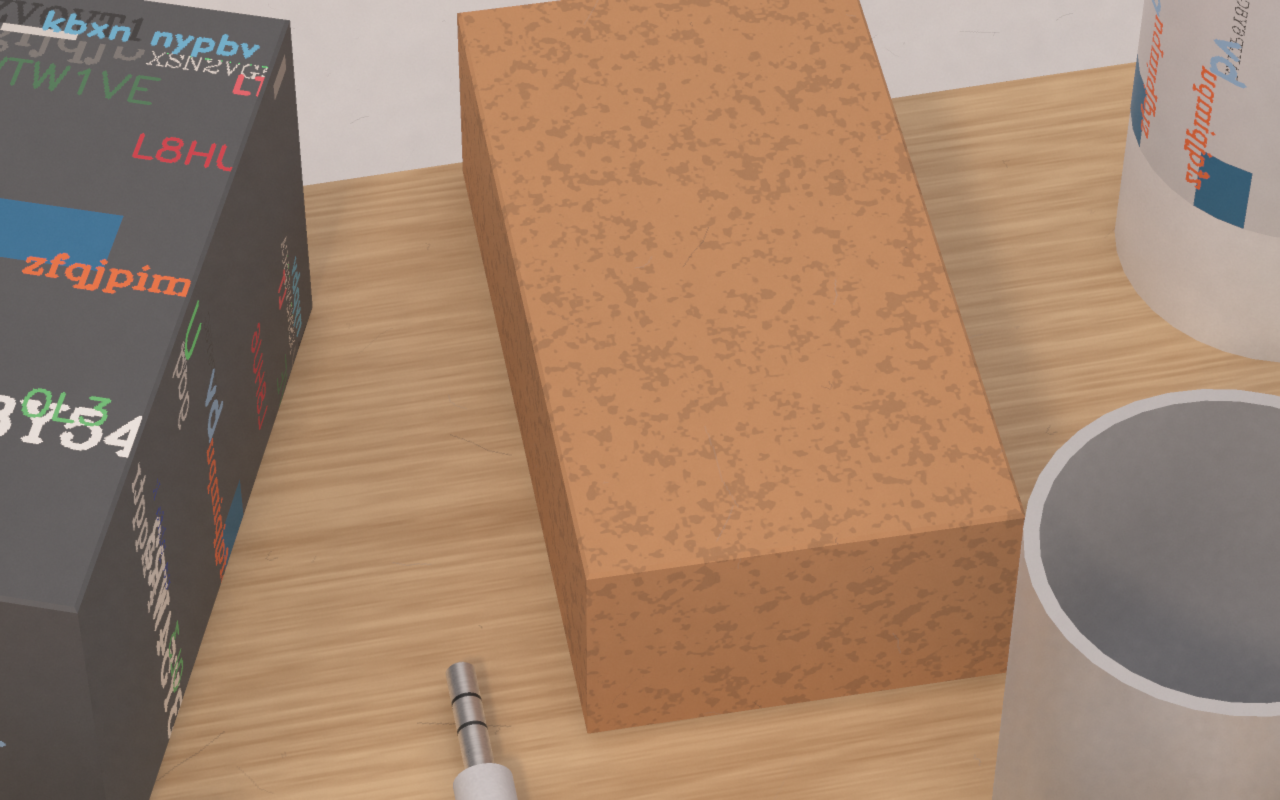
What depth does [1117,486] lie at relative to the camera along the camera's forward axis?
2.672 ft

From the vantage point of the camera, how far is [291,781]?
34.06 inches

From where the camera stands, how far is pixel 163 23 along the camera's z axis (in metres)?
0.884

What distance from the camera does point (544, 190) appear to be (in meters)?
0.905

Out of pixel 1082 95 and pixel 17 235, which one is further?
pixel 1082 95

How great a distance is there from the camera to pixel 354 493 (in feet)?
3.008

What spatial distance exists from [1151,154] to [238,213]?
0.207 m

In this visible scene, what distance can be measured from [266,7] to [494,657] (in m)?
1.228

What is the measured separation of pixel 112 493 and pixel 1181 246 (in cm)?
26.5

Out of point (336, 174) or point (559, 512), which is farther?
point (336, 174)

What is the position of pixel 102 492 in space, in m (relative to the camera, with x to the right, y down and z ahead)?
(-0.103, 0.018, 0.798)

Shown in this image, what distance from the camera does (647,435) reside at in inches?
33.81

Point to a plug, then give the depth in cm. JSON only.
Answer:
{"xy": [475, 741], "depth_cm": 86.0}

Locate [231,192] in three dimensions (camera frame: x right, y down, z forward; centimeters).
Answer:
(-8.4, -4.2, 85.5)

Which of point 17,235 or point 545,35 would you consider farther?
point 545,35

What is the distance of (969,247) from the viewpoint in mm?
967

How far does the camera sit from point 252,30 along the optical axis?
0.882 metres

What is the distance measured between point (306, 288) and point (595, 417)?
10.8 centimetres
